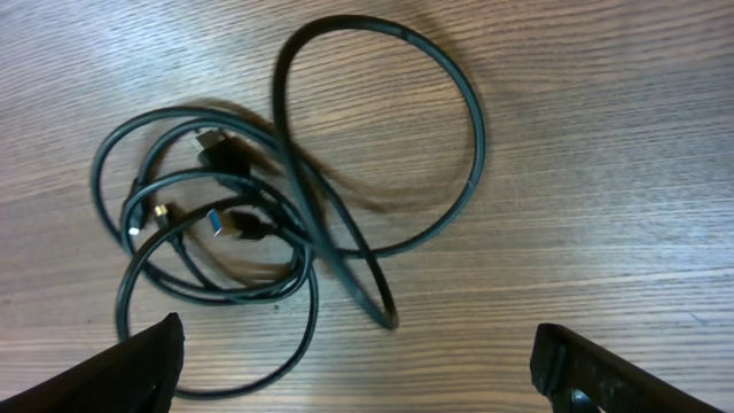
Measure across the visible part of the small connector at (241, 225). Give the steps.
Physical size ≈ 3.6 cm
Endpoints: (210, 221), (271, 229)
Size in pixels = sqrt((271 - 210)^2 + (229 - 221)^2) = 62 px
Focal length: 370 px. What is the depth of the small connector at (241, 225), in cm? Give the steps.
Depth = focal length * physical size / size in pixels = 370 * 3.6 / 62 = 21.5 cm
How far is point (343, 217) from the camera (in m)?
0.23
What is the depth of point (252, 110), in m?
0.21
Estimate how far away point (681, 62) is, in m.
0.17
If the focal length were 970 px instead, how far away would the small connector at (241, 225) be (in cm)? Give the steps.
Depth = focal length * physical size / size in pixels = 970 * 3.6 / 62 = 56.3 cm
